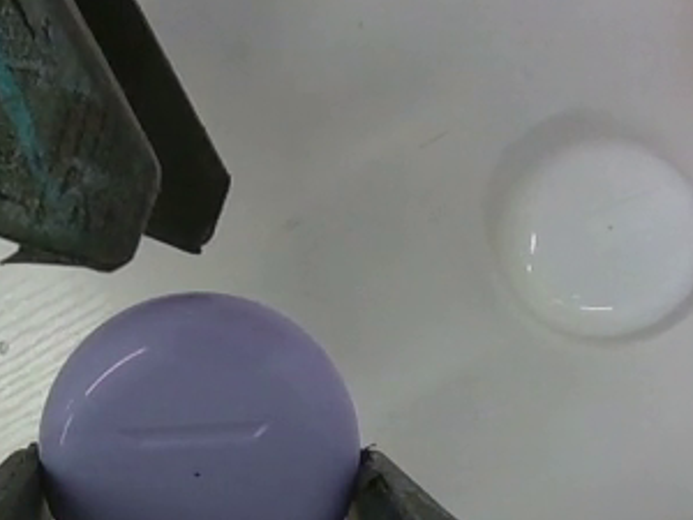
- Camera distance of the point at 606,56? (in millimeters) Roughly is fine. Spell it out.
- Two hundred fifty-nine millimetres
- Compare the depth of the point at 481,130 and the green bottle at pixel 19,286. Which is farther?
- Not in this picture
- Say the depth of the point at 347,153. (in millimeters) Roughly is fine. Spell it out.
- Two hundred fifty-six millimetres
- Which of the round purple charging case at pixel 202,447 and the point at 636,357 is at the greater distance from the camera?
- The point at 636,357
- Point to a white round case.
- 601,236
